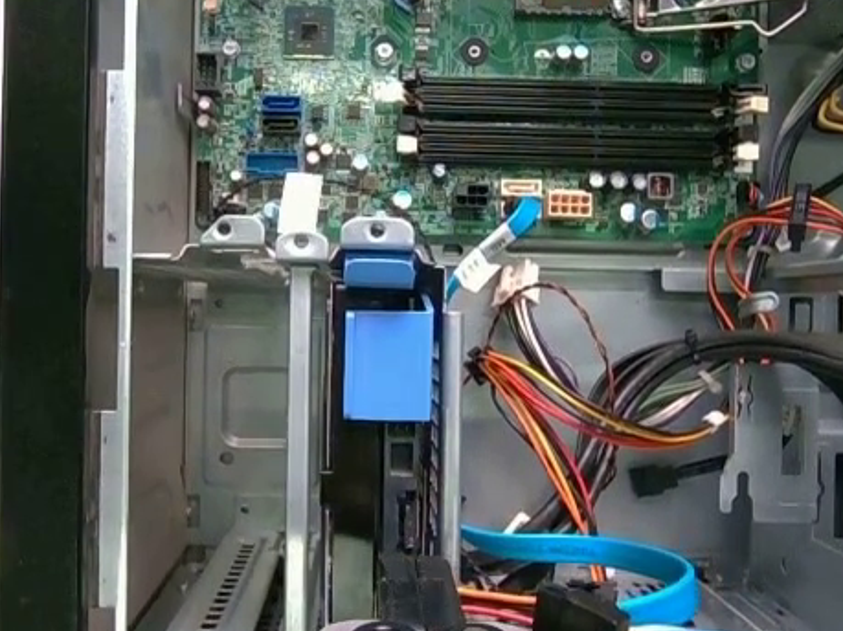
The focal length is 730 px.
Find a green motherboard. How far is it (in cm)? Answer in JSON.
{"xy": [483, 13], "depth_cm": 31.6}
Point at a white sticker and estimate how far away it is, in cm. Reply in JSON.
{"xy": [303, 188], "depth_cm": 25.8}
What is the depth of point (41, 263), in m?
0.157
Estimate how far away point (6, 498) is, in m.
0.157
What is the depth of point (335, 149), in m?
0.314
